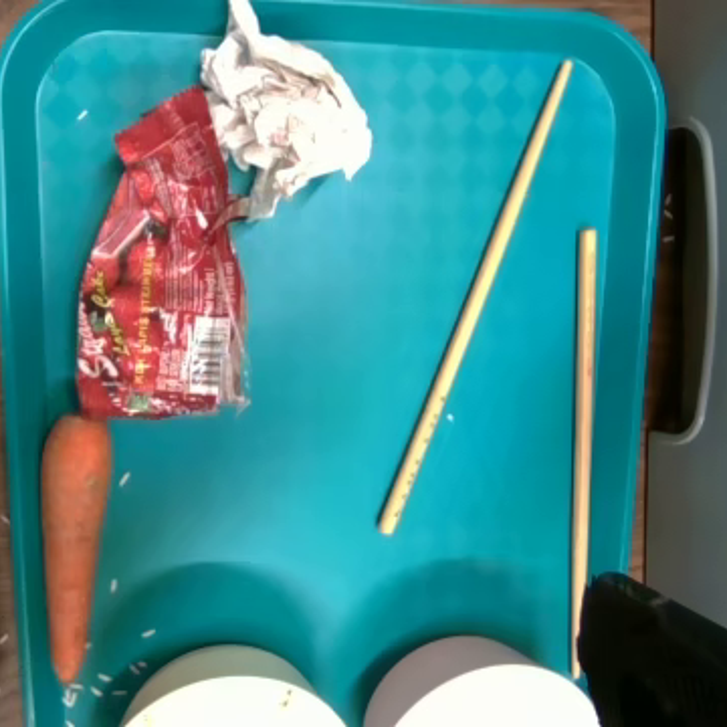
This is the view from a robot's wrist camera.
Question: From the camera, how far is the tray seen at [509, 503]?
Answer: Seen from the camera, the tray seen at [509, 503] lies at a depth of 33.9 cm.

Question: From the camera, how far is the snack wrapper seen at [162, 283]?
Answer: Seen from the camera, the snack wrapper seen at [162, 283] lies at a depth of 27.8 cm.

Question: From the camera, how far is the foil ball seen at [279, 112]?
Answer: Seen from the camera, the foil ball seen at [279, 112] lies at a depth of 24.8 cm.

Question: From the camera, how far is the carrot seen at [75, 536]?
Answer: Seen from the camera, the carrot seen at [75, 536] lies at a depth of 28.7 cm.

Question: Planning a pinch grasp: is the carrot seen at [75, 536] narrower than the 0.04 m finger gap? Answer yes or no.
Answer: yes

